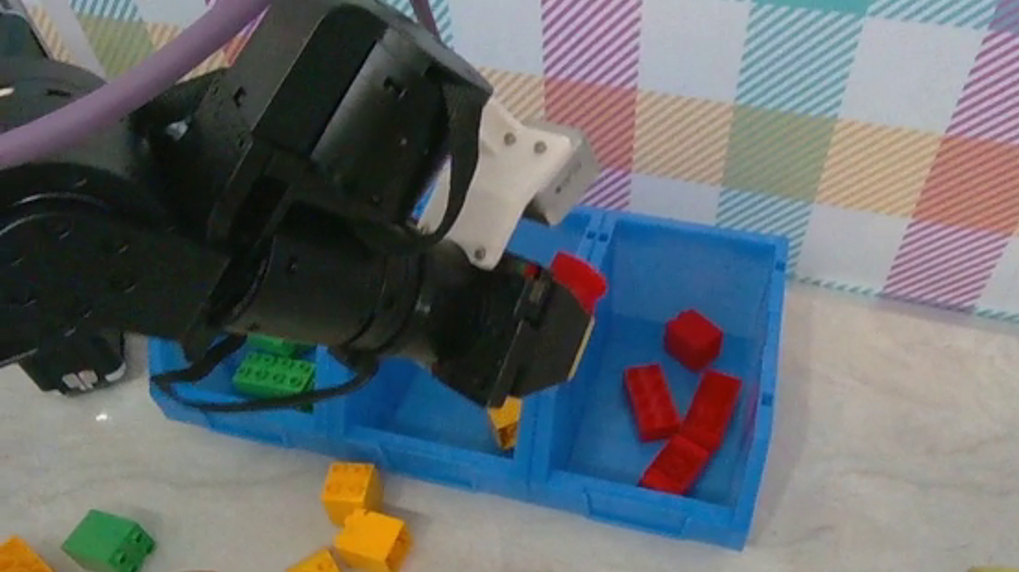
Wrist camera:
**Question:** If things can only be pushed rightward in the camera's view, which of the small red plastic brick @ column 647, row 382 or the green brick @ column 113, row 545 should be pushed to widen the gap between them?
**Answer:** the small red plastic brick

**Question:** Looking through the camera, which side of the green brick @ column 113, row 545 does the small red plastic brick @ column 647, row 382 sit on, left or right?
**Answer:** right

